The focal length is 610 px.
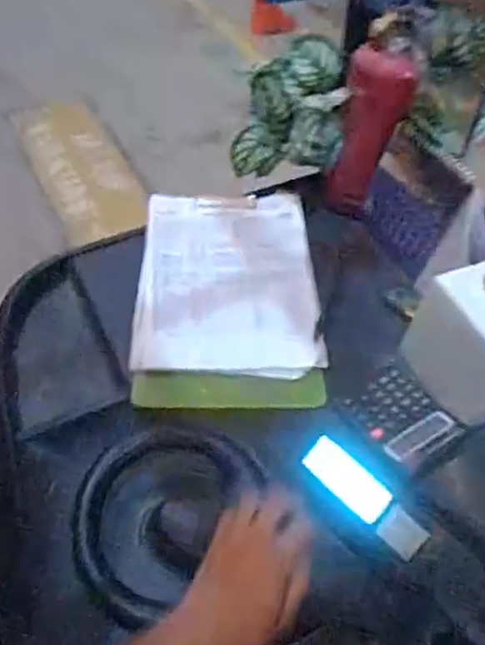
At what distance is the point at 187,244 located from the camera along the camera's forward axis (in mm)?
833

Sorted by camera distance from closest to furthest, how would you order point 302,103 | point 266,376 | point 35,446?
point 35,446
point 266,376
point 302,103

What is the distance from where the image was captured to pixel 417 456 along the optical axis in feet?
2.195

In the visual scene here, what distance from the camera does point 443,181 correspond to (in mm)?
800

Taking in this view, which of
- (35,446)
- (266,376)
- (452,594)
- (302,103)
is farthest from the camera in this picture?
(302,103)

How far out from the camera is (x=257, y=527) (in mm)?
562

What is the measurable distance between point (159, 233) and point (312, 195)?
0.795 ft

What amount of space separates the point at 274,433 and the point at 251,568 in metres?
0.183

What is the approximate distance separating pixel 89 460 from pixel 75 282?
11.80 inches

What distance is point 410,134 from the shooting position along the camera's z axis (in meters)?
0.799

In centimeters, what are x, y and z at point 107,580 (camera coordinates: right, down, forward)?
(-13.4, 25.7, 61.0)

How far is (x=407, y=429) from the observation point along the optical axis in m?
0.687

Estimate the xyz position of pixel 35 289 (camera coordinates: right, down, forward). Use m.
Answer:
(-0.282, -0.045, 0.821)

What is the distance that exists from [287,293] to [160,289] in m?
0.168

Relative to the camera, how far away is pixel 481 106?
747 mm

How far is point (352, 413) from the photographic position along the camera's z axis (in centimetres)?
70.4

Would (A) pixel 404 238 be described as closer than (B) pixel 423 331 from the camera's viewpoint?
No

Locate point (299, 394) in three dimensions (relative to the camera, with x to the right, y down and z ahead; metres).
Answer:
(0.067, 0.085, 0.722)

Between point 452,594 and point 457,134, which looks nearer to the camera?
point 452,594

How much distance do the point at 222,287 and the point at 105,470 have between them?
0.283m

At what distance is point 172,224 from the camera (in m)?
0.852

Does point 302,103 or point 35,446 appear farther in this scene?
point 302,103

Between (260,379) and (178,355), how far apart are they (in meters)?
0.102
